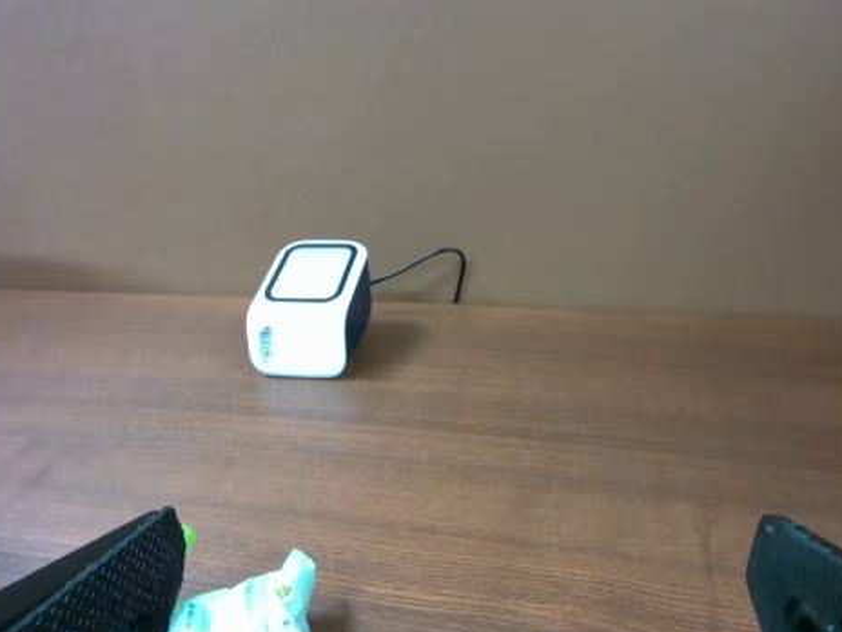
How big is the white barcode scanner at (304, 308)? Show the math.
Real span: about 10.4 cm
Edges: (249, 308), (369, 308)
Apparent span = 369 - 249 = 120 px
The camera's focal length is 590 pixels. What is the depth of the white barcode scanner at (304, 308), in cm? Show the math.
Distance from the camera = focal length * real span / apparent span = 590 * 10.4 / 120 = 51.1 cm
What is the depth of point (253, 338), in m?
0.500
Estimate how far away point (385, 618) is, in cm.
29.5
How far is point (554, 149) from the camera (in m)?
0.560
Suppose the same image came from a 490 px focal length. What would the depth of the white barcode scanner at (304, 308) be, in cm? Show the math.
Distance from the camera = focal length * real span / apparent span = 490 * 10.4 / 120 = 42.5 cm
